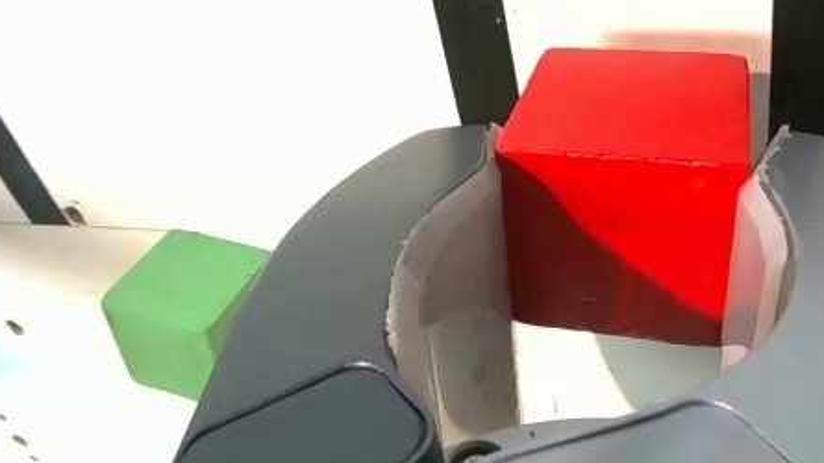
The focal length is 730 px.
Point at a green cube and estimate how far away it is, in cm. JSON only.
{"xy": [171, 308], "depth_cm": 22.8}
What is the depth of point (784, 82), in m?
0.17
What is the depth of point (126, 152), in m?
0.24
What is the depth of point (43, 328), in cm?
32.5
